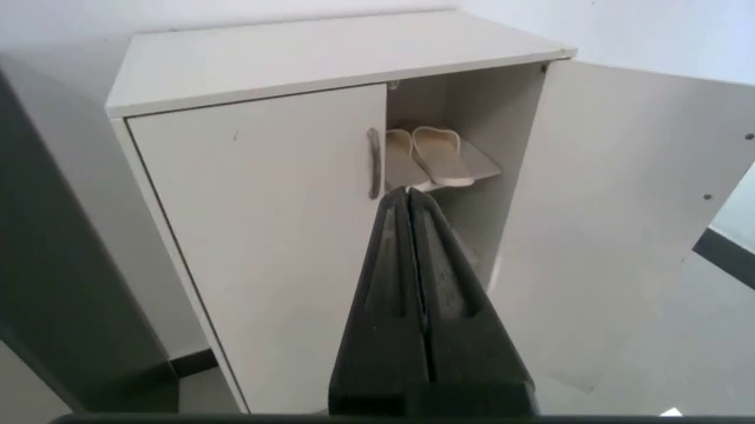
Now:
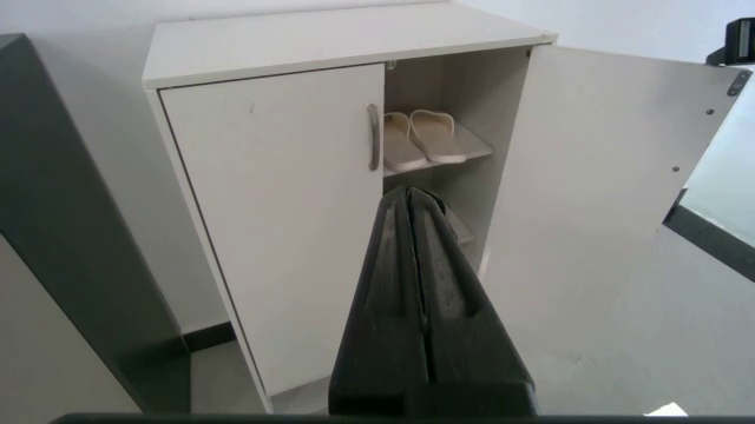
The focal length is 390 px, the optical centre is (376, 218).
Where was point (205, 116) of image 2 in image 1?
[182, 145]
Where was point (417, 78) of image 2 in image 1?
[419, 91]
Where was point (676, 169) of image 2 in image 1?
[708, 196]
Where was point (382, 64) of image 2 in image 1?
[384, 84]
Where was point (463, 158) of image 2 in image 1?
[470, 181]
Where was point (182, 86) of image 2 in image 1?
[153, 113]
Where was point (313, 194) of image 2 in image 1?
[306, 226]
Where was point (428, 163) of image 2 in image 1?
[433, 185]
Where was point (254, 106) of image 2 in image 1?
[238, 133]
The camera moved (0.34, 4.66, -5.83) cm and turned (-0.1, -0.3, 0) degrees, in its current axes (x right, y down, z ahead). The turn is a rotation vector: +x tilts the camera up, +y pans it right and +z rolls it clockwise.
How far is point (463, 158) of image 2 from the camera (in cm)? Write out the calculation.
In image 1: (470, 181)
Lens distortion: small
Corrected for the turn = (470, 181) rotated by (0.1, 0.3, 0) degrees = (472, 180)
Shift in y = 180 − 158 = 22 px
Pixels from centre = 180 − 218 = -38 px
Depth = (focal length × move down − pixels from centre × move ahead) / shift = (390 × 4.66 − (-38) × (-5.83)) / 22 = (1817.4 − 221.54) / 22 = 1595.86 / 22 = 72.5 cm
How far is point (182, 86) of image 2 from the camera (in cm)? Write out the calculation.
In image 1: (153, 113)
Lens distortion: small
Corrected for the turn = (153, 113) rotated by (0.1, 0.3, 0) degrees = (156, 113)
Shift in y = 113 − 86 = 27 px
Pixels from centre = 113 − 218 = -105 px
Depth = (focal length × move down − pixels from centre × move ahead) / shift = (390 × 4.66 − (-105) × (-5.83)) / 27 = (1817.4 − 612.15) / 27 = 1205.25 / 27 = 44.6 cm
